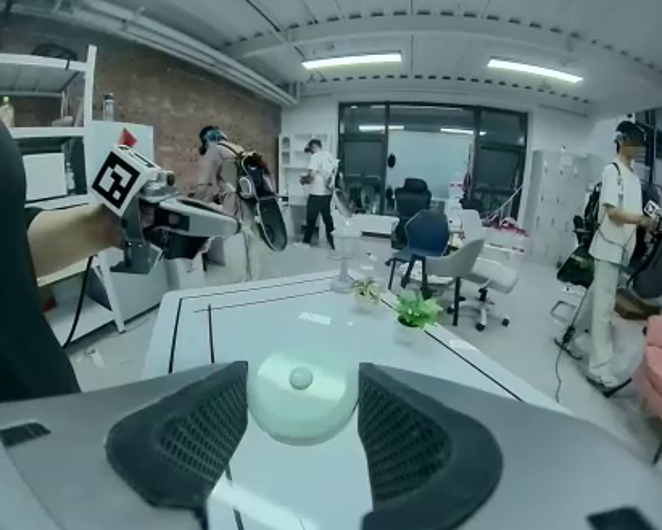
camera depth of point (218, 118): 2.80 m
point (148, 45) observed depth: 1.44 m
camera-nearest of the round pale green tape measure at (300, 397) and point (413, 223): the round pale green tape measure at (300, 397)
range to point (496, 203): 4.18 m
point (226, 313) distance to camera: 0.54 m
point (371, 126) vs point (417, 60) nearer: point (417, 60)
